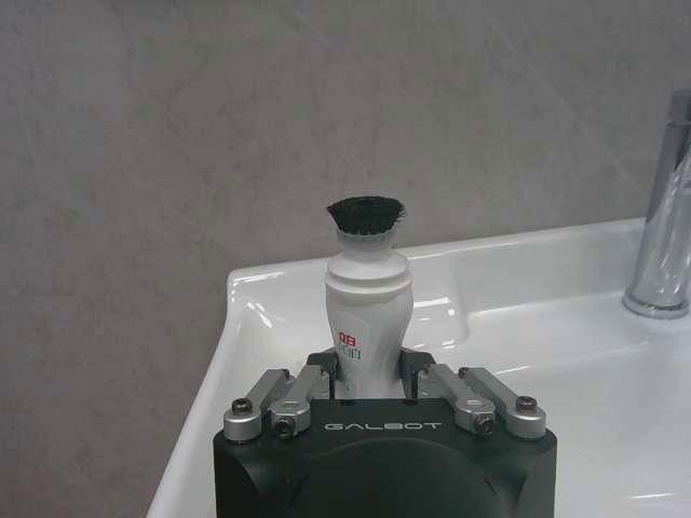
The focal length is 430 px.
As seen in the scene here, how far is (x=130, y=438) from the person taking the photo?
1.510 feet

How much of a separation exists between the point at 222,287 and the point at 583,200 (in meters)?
0.364

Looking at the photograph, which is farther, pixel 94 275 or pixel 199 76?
pixel 94 275

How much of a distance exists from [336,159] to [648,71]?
294 mm

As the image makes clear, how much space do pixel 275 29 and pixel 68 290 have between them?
306mm

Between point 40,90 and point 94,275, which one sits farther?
point 94,275

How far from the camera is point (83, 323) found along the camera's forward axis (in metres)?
0.412

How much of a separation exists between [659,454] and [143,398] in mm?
477

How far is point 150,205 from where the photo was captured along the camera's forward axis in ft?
1.245

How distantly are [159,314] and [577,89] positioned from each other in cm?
44.6

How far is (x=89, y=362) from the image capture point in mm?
427

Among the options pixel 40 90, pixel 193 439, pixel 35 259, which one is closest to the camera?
pixel 193 439

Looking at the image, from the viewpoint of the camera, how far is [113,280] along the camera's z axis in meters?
0.400

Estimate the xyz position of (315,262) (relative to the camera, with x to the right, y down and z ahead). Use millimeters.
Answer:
(-29, -1, 399)

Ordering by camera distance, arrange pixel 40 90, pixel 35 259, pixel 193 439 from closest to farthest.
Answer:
1. pixel 193 439
2. pixel 40 90
3. pixel 35 259

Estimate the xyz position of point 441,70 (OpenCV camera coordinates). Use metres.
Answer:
(0.081, -0.166, 0.363)

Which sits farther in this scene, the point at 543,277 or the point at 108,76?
the point at 543,277

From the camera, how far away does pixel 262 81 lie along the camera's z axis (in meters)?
0.354

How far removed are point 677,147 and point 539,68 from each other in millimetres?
128

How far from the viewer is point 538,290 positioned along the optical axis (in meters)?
0.407

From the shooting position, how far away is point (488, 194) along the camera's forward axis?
1.321 ft

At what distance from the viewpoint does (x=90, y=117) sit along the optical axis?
0.352 meters

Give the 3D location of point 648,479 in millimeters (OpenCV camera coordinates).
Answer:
(230, 165, 318)
